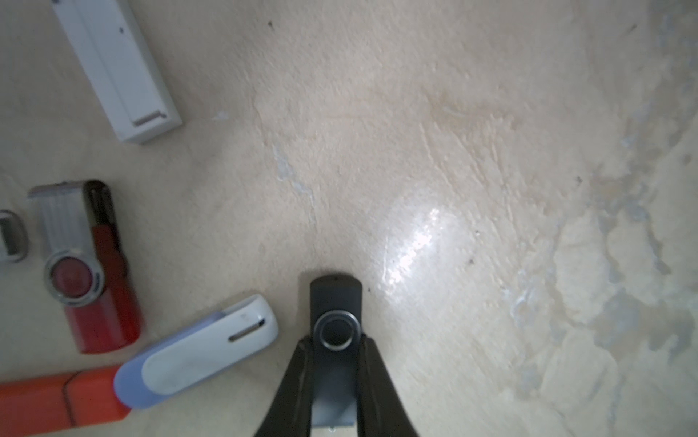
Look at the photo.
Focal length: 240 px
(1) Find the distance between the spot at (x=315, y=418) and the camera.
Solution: About 8.1 centimeters from the camera.
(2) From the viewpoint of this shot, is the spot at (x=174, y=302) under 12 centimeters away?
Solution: yes
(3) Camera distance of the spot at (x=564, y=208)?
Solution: The camera is 9.2 centimeters from the spot at (x=564, y=208).
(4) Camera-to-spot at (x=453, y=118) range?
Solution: Estimated at 8.3 centimeters.
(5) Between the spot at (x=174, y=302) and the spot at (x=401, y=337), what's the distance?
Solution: Roughly 8.2 centimeters.
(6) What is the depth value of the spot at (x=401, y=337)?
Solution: Roughly 9.3 centimeters from the viewpoint.
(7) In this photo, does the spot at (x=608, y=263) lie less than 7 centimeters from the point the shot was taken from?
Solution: no
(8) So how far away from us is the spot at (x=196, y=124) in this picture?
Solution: It's 7.7 centimeters away.
